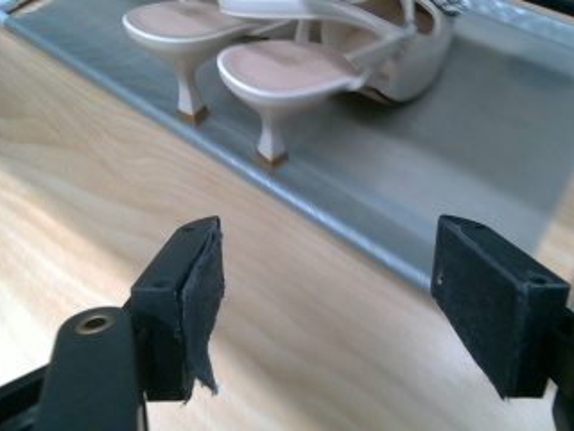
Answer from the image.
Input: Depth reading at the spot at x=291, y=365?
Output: about 18.8 cm
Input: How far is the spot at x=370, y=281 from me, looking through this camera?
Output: about 20.8 cm
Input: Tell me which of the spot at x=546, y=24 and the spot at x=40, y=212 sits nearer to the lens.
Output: the spot at x=40, y=212
